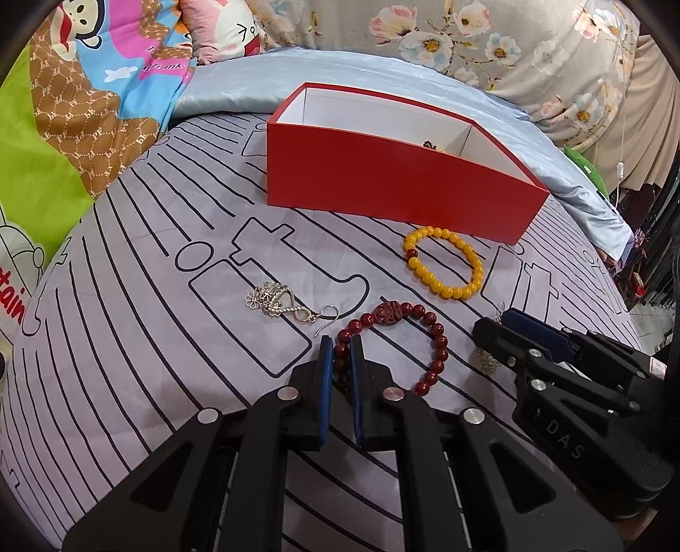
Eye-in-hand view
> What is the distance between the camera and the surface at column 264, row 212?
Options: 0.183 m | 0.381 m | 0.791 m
0.183 m
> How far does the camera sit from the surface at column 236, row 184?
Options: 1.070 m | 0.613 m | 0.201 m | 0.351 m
0.201 m
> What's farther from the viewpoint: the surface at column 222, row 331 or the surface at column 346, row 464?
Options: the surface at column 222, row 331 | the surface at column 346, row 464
the surface at column 222, row 331
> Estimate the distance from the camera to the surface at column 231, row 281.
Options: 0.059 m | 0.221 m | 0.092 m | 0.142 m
0.142 m
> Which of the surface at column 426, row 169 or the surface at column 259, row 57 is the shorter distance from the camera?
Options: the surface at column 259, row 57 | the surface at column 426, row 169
the surface at column 426, row 169
